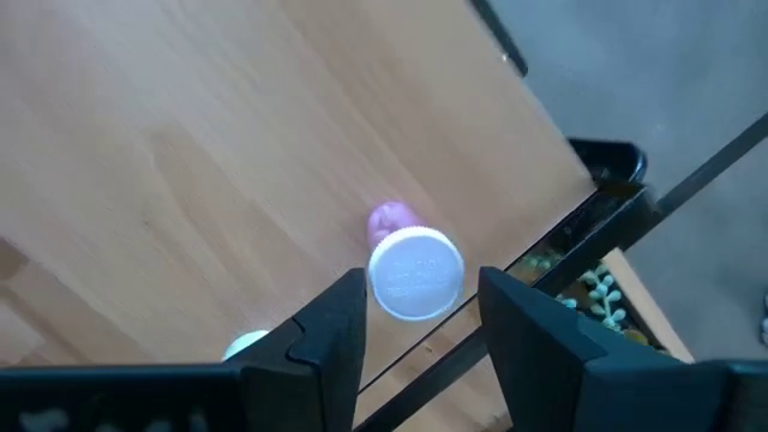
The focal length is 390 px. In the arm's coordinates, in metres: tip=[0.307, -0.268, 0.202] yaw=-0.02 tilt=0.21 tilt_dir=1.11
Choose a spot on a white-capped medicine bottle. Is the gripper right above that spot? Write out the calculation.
White-capped medicine bottle: pixel (415, 275)
Going straight down, the gripper lands at: (430, 282)
Error right in the image ≈ -0.005 m
Error up in the image ≈ 0.004 m
Image right, in the arm's axes = (cos(yaw), sin(yaw)) = (cos(-0.02), sin(-0.02)) = (1.000, -0.020)
Image up, in the arm's axes = (-sin(yaw), cos(yaw)) = (0.020, 1.000)
Move = error right * image right + error up * image up = -0.005 * (1.000, -0.020) + 0.004 * (0.020, 1.000) = (-0.005, 0.004) m
Target = tip + move = (0.307, -0.268) + (-0.005, 0.004) = (0.302, -0.264) m
Distance to move = sqrt((-0.005)^2 + 0.004^2) = 0.006 m
Lined up (within 0.02 m)? 0.006 < 0.02, so yes
